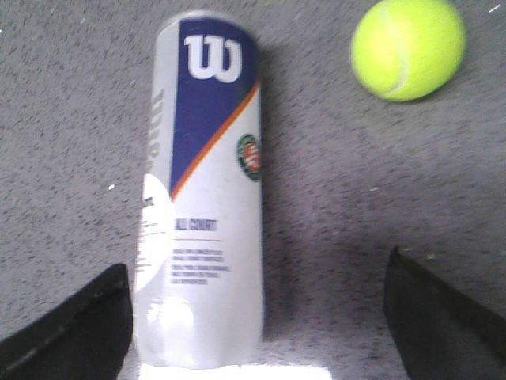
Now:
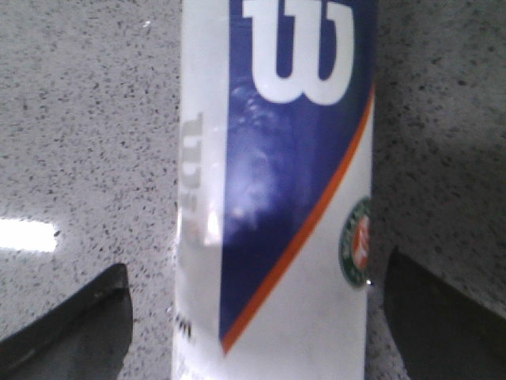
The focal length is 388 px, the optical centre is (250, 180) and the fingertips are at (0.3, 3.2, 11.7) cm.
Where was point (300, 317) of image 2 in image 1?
[213, 179]
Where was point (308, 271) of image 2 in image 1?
[218, 157]
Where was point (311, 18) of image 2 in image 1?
[217, 44]
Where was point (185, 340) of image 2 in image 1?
[148, 207]
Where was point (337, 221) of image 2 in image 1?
[234, 136]
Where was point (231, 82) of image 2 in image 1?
[177, 71]
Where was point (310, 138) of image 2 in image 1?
[217, 95]
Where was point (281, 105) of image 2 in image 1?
[202, 80]
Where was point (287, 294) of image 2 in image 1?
[206, 167]
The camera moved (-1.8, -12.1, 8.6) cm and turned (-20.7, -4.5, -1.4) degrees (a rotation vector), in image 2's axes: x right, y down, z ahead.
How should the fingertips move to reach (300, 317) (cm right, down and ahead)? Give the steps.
Same point in image 1: (213, 179)
Lens distortion: small
Corrected for the turn = (213, 179) rotated by (20.7, 4.5, 1.4) degrees = (244, 32)
Parallax in y = 32 − 317 = -285 px
Pixels from centre = 32 − 180 = -148 px
Depth = (focal length × move down − pixels from centre × move ahead) / parallax = (388 × (-12.1) − (-148) × 8.6) / (-285) = (-4694.8 − (-1272.8)) / (-285) = -3422 / (-285) = 12.0 cm
Right of the camera = (x − centre x) × depth / focal length = (300 − 250) × 12.0 / 388 = 1.5 cm
Down from the camera = (y − centre y) × depth / focal length = (317 − 180) × 12.0 / 388 = 4.2 cm
From the fingertips = (right, down, depth) − fingertips = (1.5, 4.2, 12.0) − (0.3, 3.2, 11.7) = (1.2, 1.0, 0.3) cm
If I closed now, would that point be between the fingertips? maybe
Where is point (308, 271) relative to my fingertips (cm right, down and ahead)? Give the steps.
Same point in image 1: (218, 157)
Lens distortion: small
Corrected for the turn = (218, 157) rotated by (20.7, 4.5, 1.4) degrees = (250, 6)
Parallax in y = 6 − 271 = -265 px
Pixels from centre = 6 − 180 = -174 px
Depth = (focal length × move down − pixels from centre × move ahead) / parallax = (388 × (-12.1) − (-174) × 8.6) / (-265) = (-4694.8 − (-1496.4)) / (-265) = -3198.4 / (-265) = 12.1 cm
Right of the camera = (x − centre x) × depth / focal length = (308 − 250) × 12.1 / 388 = 1.8 cm
Down from the camera = (y − centre y) × depth / focal length = (271 − 180) × 12.1 / 388 = 2.8 cm
From the fingertips = (right, down, depth) − fingertips = (1.8, 2.8, 12.1) − (0.3, 3.2, 11.7) = (1.5, -0.4, 0.4) cm
If I closed now, would that point be between the fingertips? yes
